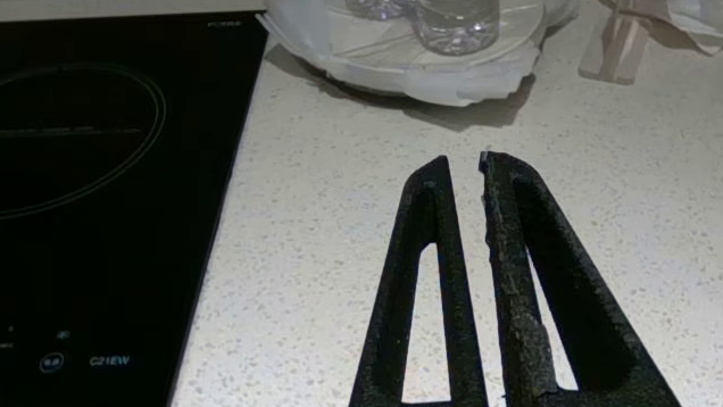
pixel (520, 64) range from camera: 51cm.
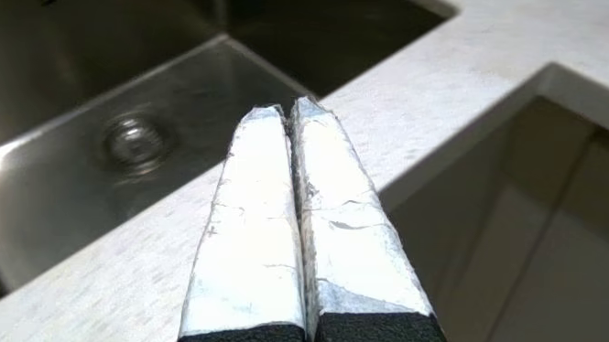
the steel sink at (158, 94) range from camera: 83cm.
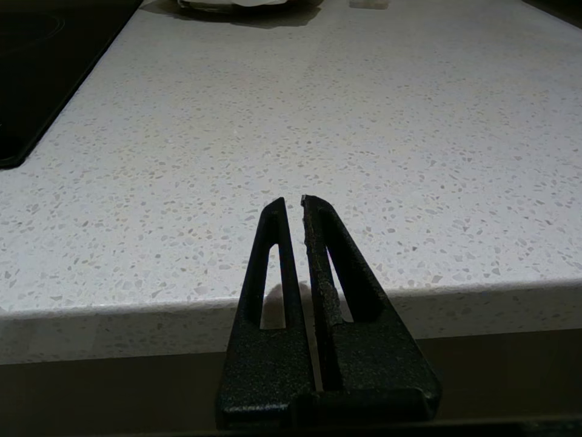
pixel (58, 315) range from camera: 15cm.
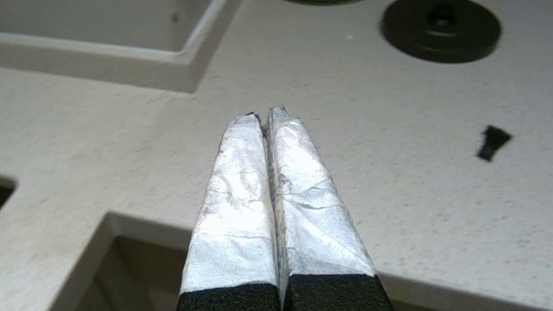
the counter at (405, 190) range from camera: 42cm.
